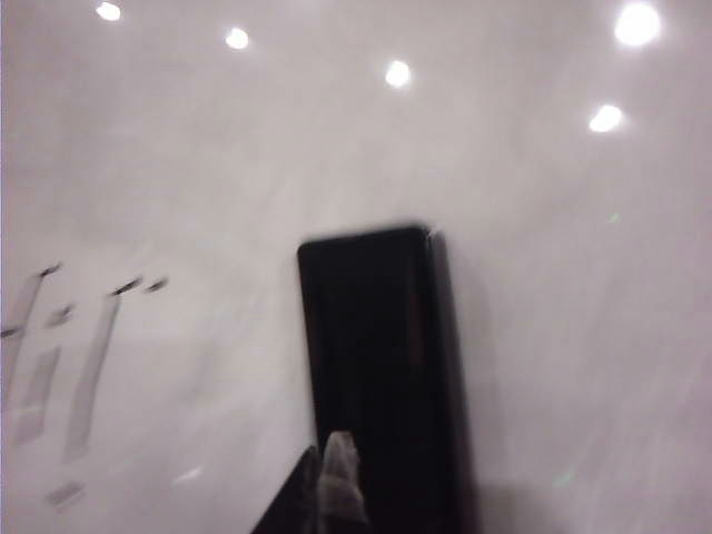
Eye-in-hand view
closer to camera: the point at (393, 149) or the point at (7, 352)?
The point at (393, 149).
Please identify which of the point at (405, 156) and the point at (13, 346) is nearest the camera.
The point at (405, 156).
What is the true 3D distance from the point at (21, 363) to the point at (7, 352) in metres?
0.012 m.
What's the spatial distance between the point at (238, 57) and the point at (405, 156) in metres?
0.086 m.
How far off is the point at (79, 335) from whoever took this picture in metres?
0.245 m.
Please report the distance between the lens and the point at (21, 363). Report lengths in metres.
0.261 m.
